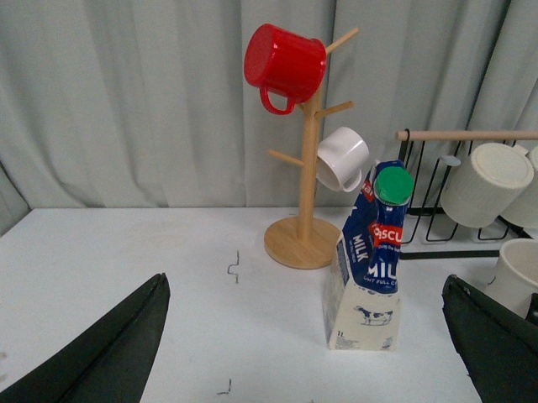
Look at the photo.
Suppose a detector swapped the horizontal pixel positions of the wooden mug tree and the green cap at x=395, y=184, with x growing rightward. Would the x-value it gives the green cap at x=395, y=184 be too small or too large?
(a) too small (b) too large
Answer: a
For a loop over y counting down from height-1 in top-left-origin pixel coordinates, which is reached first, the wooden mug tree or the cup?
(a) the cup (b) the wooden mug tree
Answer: b
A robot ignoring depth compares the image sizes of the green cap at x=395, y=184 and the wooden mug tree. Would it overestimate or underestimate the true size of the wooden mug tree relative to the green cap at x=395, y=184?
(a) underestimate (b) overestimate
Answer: a
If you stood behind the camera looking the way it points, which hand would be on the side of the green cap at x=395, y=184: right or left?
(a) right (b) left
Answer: a
